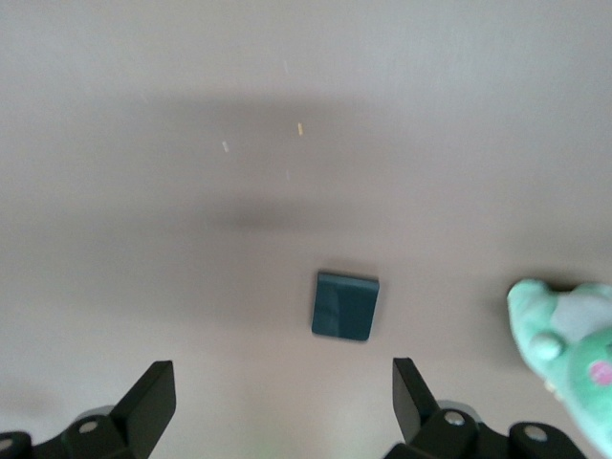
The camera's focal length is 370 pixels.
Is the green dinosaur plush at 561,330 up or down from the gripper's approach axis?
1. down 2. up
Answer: 1. down
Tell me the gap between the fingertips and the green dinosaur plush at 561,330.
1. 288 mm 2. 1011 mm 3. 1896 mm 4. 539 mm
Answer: 1. 288 mm
